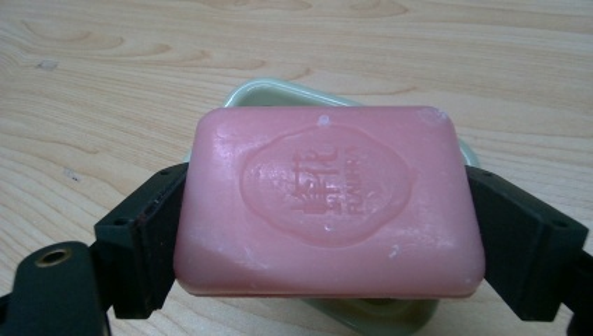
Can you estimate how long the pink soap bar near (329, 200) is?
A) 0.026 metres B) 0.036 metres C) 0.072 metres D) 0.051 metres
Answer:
C) 0.072 metres
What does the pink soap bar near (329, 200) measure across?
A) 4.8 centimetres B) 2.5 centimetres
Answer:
A) 4.8 centimetres
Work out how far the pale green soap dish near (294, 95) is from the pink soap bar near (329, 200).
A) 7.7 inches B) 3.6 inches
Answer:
B) 3.6 inches
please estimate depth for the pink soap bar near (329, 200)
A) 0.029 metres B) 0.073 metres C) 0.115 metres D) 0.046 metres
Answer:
B) 0.073 metres
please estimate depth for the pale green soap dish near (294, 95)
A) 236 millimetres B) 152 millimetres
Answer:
B) 152 millimetres
